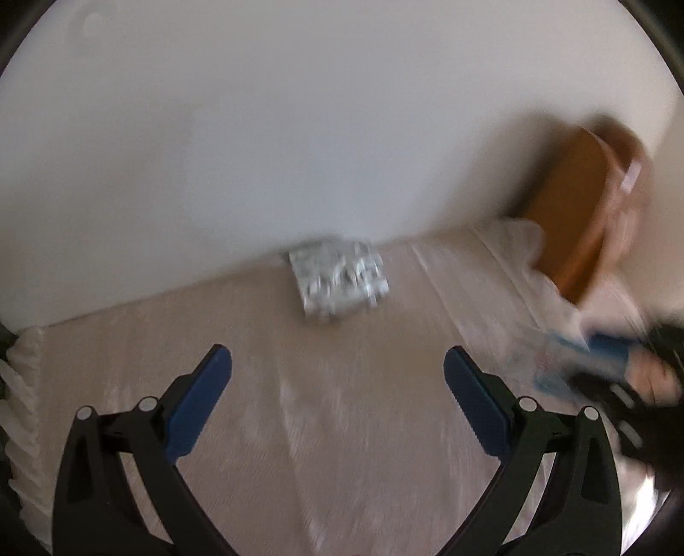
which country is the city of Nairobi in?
Nairobi is in Kenya.
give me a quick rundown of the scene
An open black gripper with blue pads is over a pale, beige-pink cloth. A small shiny silver item sits near the far edge of the cloth, against a plain light wall. There's a blurry brown object at the upper right and a dark blurry shape at the right edge.
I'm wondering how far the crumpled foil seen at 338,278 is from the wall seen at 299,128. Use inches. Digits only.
4.5
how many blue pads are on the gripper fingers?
There are two, one on each finger.
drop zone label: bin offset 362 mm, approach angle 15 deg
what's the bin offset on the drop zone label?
362 mm
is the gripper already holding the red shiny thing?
No, the shiny thing is silver, and it's lying on the cloth ahead of the open gripper.
